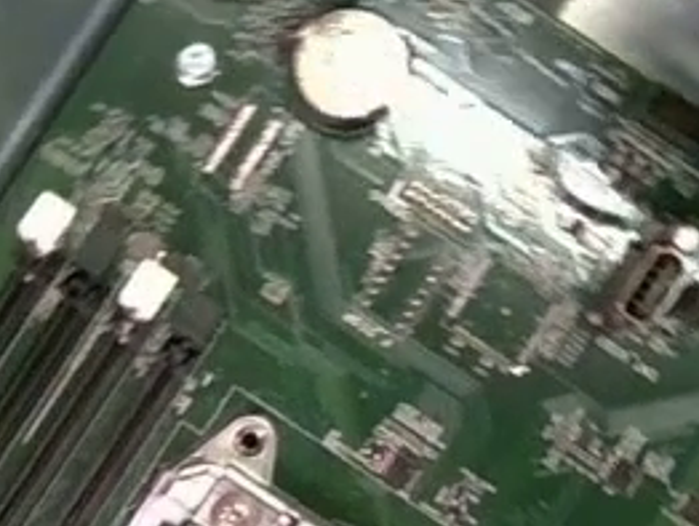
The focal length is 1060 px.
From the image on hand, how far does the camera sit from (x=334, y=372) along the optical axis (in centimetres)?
19.7

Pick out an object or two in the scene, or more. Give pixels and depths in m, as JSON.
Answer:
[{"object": "round coin battery", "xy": [340, 65], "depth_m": 0.198}]

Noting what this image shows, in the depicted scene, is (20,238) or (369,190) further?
(369,190)

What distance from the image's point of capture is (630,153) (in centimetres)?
20.8

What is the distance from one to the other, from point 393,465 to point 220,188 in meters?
0.061

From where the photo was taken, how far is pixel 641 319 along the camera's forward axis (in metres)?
0.193

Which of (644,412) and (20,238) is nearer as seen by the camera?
(20,238)

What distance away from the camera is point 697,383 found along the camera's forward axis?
205mm

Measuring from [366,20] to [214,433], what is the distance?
80 mm

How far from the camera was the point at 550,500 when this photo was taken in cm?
19.9

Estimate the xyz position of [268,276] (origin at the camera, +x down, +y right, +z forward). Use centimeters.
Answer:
(0.3, -1.5, 19.8)

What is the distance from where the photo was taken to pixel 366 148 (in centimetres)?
20.3

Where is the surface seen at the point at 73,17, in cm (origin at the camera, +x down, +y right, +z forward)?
(-4.3, -4.8, 18.5)

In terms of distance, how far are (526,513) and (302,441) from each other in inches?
1.72

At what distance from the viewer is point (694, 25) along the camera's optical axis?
0.228m

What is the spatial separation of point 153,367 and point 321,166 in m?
0.049

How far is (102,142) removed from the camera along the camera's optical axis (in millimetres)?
197

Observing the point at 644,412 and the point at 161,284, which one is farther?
the point at 644,412
